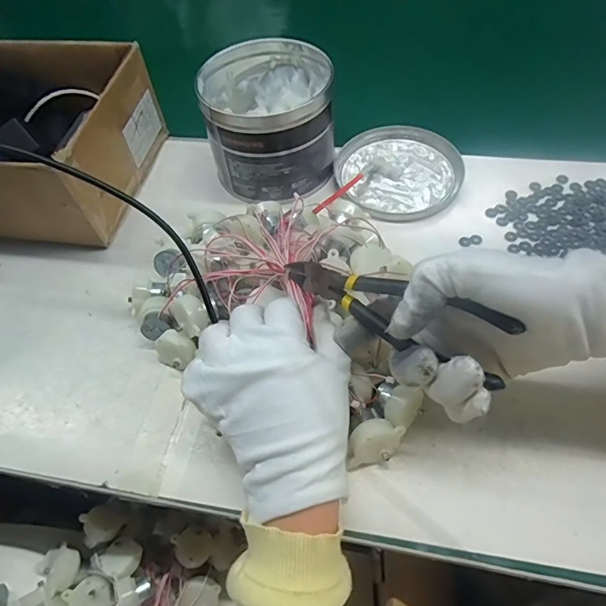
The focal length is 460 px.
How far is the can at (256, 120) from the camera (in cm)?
46.9
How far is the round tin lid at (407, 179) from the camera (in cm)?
48.7
